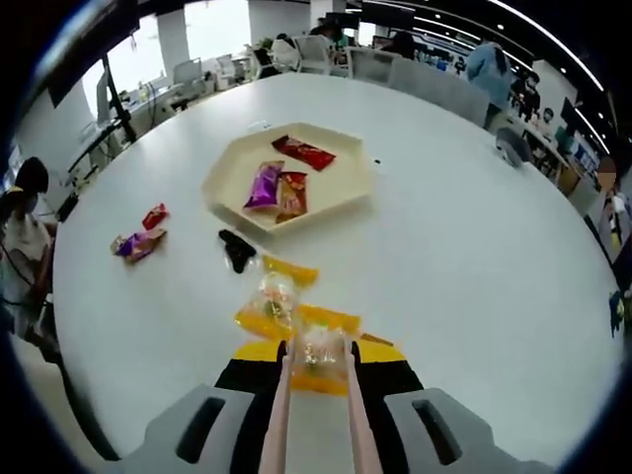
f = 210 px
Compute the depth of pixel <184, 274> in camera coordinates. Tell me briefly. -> Somewhere near 0.182 meters.
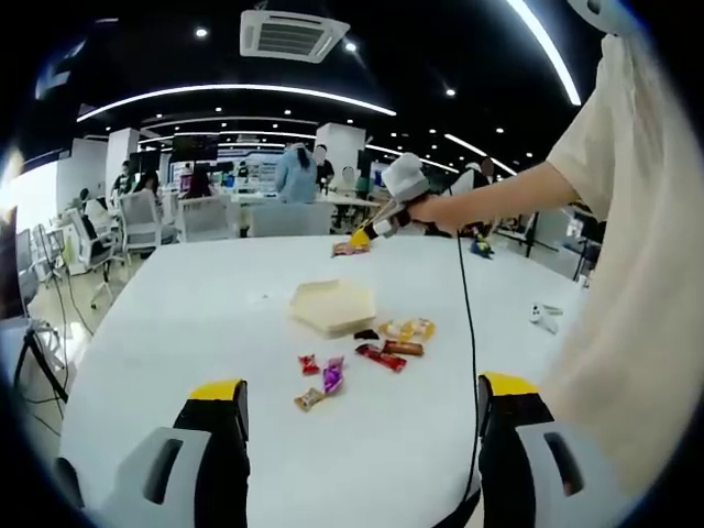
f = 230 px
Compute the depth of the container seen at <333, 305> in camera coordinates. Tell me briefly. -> Somewhere near 0.575 meters.
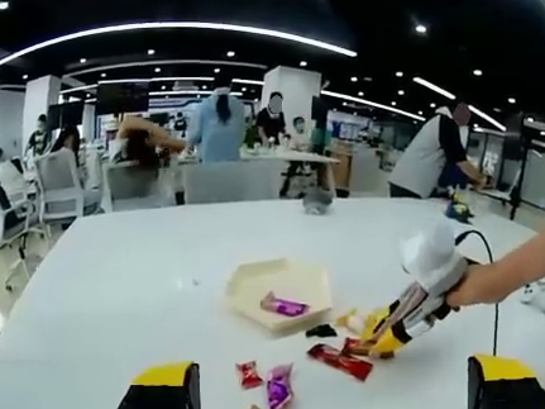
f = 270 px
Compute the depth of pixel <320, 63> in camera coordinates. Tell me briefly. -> Somewhere near 5.408 meters.
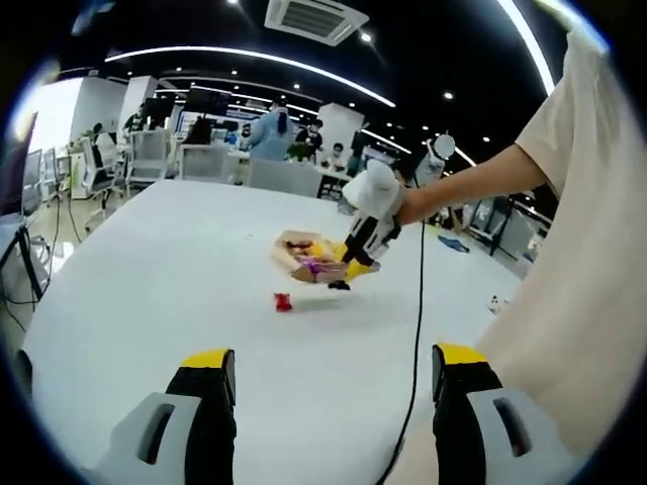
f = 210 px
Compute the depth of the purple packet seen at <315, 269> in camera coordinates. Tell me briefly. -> Somewhere near 0.346 meters.
